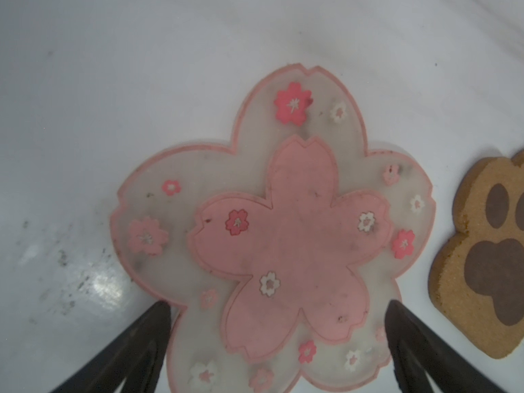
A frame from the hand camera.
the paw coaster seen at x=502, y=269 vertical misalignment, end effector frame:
Down 20 millimeters
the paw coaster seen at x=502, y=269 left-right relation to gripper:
Right
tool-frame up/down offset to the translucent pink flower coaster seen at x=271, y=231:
Up 22 millimeters
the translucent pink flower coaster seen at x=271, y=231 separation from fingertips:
33 millimeters
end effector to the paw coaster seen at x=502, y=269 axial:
43 millimeters
